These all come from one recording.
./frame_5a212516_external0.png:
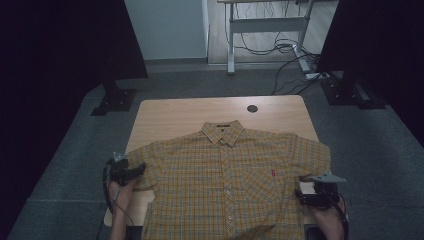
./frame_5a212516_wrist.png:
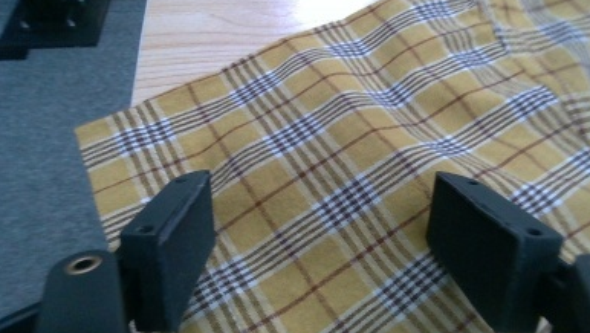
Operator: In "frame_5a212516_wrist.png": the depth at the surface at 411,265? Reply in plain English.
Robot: From the lens, the surface at 411,265 is about 0.103 m away.
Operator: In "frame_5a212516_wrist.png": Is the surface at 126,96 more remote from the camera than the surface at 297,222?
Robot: Yes.
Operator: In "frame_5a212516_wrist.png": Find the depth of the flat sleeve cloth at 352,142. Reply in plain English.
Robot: In camera coordinates, the flat sleeve cloth at 352,142 has a depth of 0.127 m.
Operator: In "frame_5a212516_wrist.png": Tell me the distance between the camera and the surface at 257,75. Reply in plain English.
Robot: Looking through the camera, the surface at 257,75 is about 0.145 m away.
